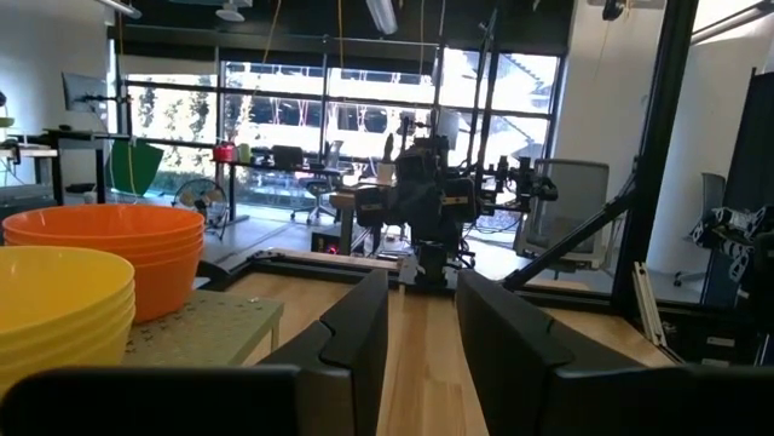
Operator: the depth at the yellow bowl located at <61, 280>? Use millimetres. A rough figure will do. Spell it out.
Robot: two hundred four millimetres
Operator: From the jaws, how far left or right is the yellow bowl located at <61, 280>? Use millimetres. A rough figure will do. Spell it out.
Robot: left: one hundred eighty-four millimetres
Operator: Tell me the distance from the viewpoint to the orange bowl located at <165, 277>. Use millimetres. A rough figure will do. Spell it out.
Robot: two hundred sixty millimetres
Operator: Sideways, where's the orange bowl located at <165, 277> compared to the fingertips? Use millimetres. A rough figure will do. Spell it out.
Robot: left: one hundred sixty-one millimetres
